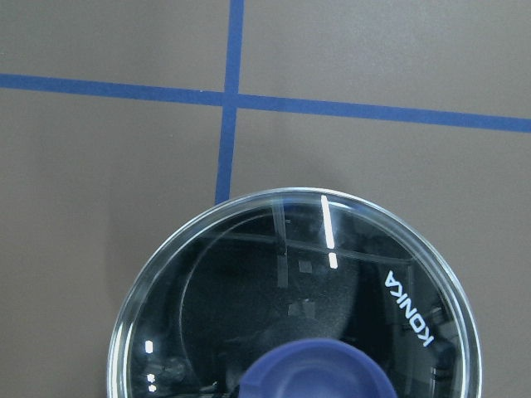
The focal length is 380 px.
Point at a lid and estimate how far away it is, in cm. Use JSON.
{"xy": [343, 277], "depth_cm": 22.7}
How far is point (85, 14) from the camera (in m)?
0.277
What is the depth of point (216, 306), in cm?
22.7
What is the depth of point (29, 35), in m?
0.275
